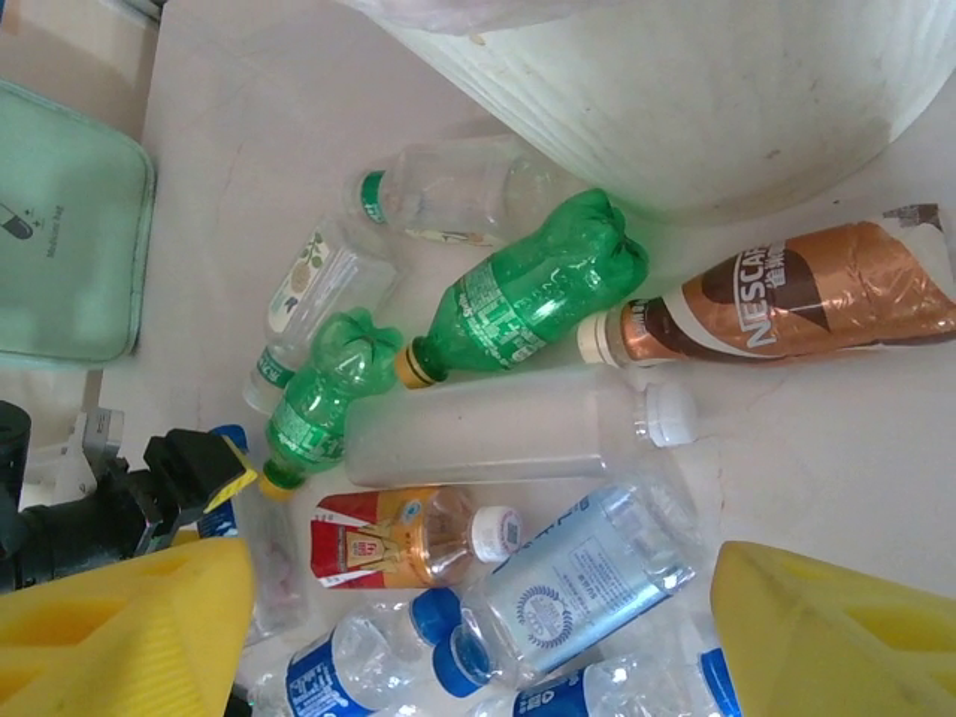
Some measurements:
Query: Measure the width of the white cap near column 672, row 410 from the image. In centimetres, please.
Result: 2.4
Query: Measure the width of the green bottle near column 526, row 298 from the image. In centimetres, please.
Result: 5.7
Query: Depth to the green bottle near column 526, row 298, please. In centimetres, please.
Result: 31.1
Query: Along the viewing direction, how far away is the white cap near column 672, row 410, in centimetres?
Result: 27.5
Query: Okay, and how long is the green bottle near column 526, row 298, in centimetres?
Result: 15.8
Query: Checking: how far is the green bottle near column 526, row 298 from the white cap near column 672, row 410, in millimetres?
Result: 94
